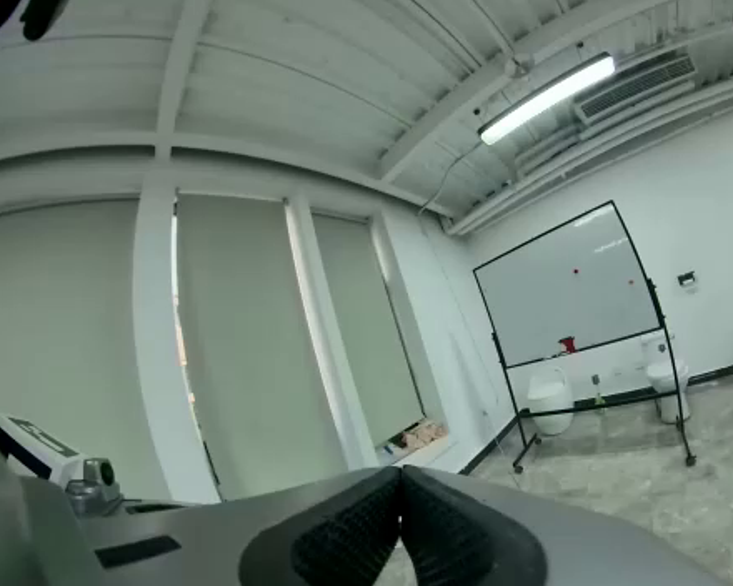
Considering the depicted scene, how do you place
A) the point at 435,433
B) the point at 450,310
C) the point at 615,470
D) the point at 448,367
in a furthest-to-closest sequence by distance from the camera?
the point at 450,310, the point at 448,367, the point at 435,433, the point at 615,470

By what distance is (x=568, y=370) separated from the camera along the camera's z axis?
233.8 centimetres

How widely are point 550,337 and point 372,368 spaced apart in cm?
147.4

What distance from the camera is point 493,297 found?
2.055m

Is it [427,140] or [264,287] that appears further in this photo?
[427,140]

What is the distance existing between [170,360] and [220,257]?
2.582 ft

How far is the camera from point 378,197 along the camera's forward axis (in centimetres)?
273.2

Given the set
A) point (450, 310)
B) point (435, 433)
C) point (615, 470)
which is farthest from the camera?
point (450, 310)

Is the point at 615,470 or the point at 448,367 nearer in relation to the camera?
the point at 615,470

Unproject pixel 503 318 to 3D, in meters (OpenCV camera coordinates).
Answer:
(1.179, 0.195, 1.970)

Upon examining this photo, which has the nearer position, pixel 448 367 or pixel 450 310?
pixel 448 367

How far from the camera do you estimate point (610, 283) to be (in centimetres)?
132.1

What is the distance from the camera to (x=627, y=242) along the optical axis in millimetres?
1233

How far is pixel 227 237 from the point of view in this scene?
175.7 cm

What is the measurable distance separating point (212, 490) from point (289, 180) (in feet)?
7.177

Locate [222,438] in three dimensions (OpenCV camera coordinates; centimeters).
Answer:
(-85.2, 78.9, 120.9)

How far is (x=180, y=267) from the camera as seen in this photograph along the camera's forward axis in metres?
1.490

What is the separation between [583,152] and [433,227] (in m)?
1.966

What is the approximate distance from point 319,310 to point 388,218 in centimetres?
141.6

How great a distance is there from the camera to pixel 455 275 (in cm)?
302.6

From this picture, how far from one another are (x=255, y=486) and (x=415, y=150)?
278.6 centimetres

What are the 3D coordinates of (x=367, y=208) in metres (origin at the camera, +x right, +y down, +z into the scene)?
(-0.001, -0.873, 2.622)

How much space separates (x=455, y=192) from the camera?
10.496 feet
